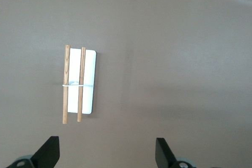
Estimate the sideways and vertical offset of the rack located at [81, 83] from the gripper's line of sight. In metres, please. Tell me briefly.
0.107 metres to the left and 0.036 metres up should do it.
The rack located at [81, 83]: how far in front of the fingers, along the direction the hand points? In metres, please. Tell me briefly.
Estimated 0.360 metres.
